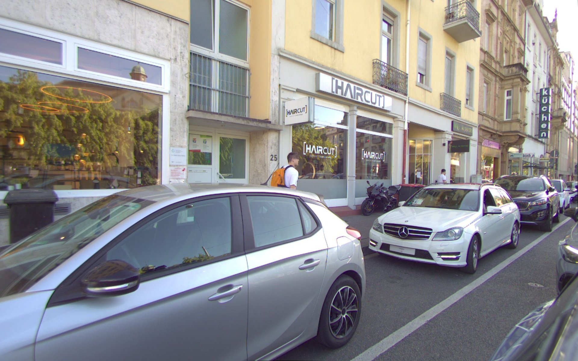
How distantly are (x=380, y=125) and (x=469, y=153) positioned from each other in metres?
7.07

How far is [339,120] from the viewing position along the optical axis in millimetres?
9857

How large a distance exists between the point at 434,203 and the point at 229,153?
5.84 metres

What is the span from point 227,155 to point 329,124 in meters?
3.36

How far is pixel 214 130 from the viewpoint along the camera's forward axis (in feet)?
25.0

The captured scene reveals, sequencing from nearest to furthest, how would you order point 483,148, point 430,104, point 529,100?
point 430,104
point 483,148
point 529,100

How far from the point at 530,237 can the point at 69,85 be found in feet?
36.6

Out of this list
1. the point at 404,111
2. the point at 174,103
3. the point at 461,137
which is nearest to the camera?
the point at 174,103

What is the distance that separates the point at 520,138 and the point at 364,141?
49.3 ft

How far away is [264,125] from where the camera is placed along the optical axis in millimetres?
7326

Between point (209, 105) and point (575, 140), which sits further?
point (575, 140)

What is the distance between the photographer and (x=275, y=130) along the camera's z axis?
778 cm

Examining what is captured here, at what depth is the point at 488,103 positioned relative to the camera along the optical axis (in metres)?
19.8

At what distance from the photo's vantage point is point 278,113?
7871 millimetres

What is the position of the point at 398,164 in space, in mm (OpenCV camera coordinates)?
(4571, -482, 12074)

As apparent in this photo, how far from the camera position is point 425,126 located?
600 inches

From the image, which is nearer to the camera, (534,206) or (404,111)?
(534,206)

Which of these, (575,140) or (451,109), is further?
(575,140)

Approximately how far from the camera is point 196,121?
6.96 m

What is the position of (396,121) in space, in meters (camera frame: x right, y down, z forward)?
(4.51, -2.16, 12.08)

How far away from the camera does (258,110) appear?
8.02 m

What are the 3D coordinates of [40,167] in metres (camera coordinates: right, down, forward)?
(-7.84, -0.30, 9.58)

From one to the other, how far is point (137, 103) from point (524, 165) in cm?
3024
